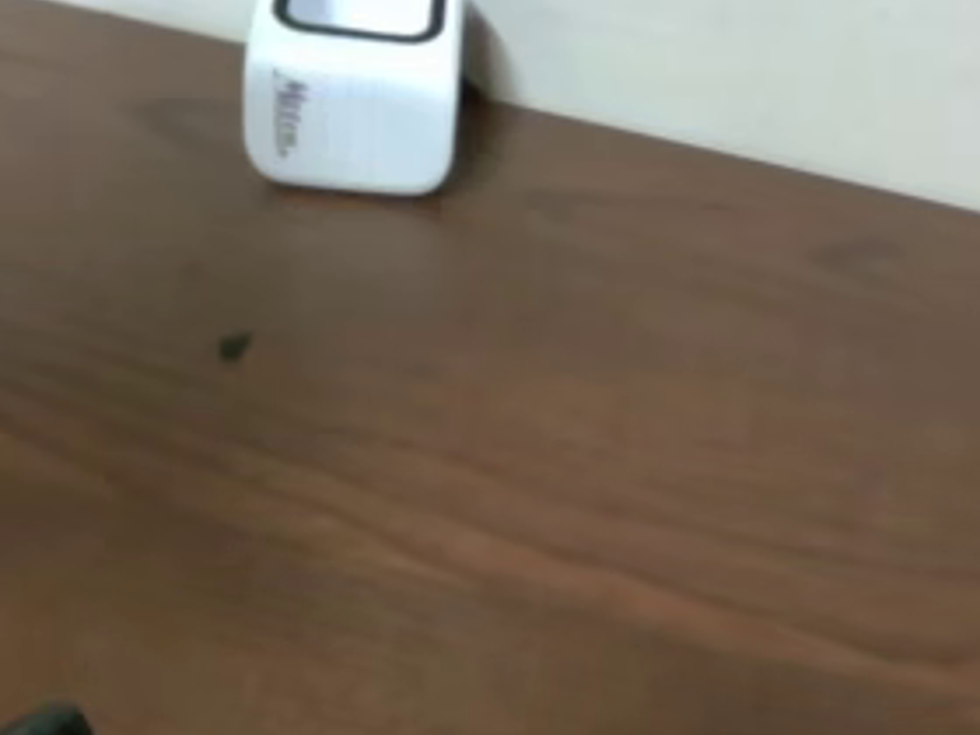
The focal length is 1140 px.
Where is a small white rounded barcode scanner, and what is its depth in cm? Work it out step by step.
Pixel: (358, 19)
Edges: (246, 46), (459, 63)
Span in pixels = sqrt((459 - 246)^2 + (63 - 46)^2) = 214 px
Physical span ≈ 8.6 cm
Distance = focal length * physical span / span in pixels = 1140 * 8.6 / 214 = 45.8 cm
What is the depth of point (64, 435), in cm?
34.1
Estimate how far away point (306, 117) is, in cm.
47.0
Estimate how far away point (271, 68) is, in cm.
46.1
